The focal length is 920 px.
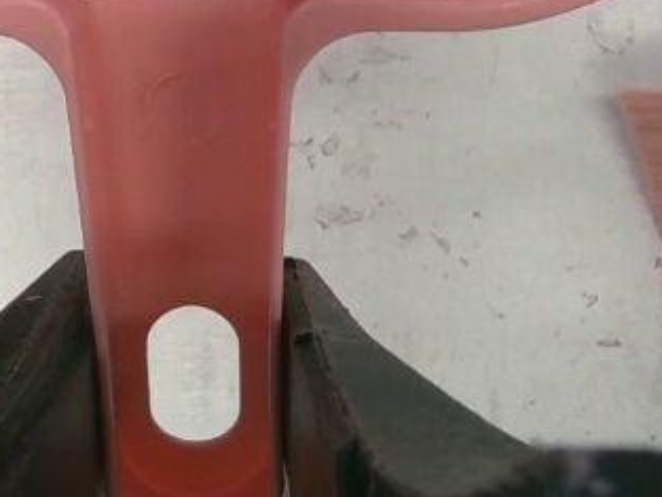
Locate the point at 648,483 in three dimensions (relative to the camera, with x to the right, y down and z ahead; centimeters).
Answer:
(1.1, 0.8, 3.6)

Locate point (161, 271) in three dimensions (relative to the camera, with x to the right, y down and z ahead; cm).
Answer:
(-2.2, 0.3, 11.6)

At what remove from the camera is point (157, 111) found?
10.8 cm

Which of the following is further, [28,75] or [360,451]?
[28,75]

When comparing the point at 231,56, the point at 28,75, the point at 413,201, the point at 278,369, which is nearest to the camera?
the point at 231,56

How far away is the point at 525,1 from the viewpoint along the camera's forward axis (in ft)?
0.339

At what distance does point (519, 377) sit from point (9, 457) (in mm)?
392

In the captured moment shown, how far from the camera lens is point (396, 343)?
440mm

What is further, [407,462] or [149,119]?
[149,119]

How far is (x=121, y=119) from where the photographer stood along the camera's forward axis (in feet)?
0.353

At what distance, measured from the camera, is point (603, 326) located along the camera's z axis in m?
0.459

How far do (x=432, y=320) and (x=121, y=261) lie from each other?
0.336 metres

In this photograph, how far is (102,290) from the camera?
0.116m

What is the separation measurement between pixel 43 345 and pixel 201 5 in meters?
0.043

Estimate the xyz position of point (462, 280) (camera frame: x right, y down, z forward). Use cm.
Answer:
(6.0, 1.4, 44.0)

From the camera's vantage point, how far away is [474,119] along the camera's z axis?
42.7 cm

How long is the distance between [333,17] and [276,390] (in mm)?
52

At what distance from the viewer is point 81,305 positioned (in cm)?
11.9

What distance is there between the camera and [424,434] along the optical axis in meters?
0.081

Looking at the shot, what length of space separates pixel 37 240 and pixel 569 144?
9.79 inches

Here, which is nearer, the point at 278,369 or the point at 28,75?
the point at 278,369

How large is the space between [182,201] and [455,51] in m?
0.327

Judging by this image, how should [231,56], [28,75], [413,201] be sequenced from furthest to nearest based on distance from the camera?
[413,201]
[28,75]
[231,56]
